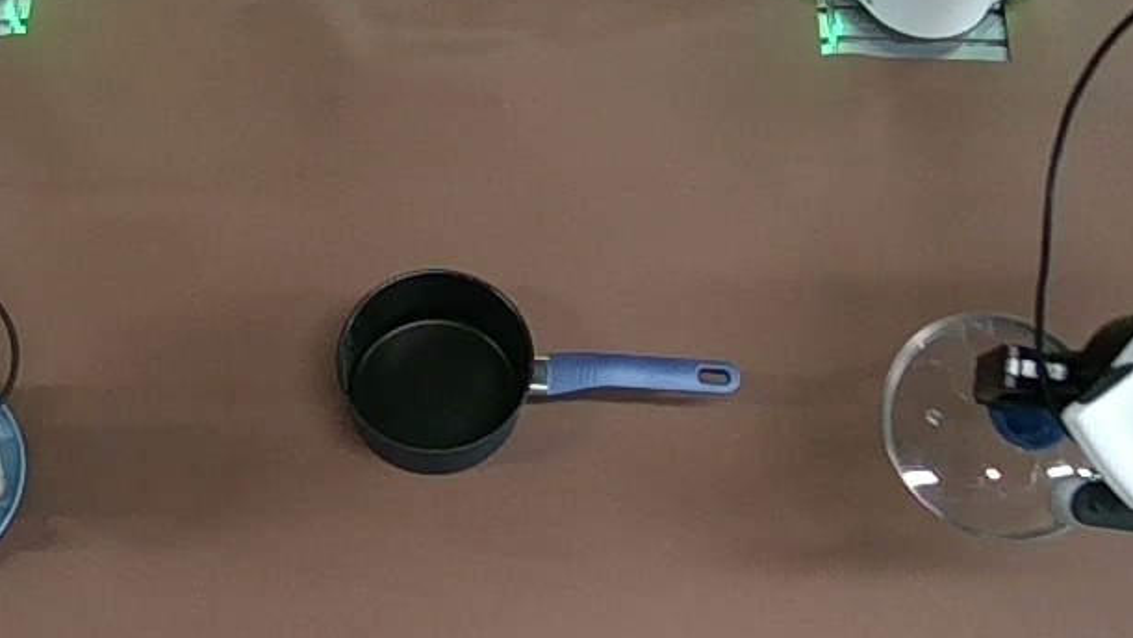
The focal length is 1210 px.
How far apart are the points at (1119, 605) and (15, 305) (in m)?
1.042
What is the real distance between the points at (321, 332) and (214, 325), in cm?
10.3
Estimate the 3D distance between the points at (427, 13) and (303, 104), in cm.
16.7
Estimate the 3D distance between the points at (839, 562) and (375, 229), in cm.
53.4
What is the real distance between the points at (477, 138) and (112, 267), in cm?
38.3
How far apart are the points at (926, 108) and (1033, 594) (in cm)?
49.9
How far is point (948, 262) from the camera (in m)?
1.169
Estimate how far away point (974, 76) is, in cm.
123.6
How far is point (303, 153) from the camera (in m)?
1.210
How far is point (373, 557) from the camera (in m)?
1.079
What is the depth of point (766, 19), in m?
1.260
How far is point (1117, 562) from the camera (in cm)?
107.7
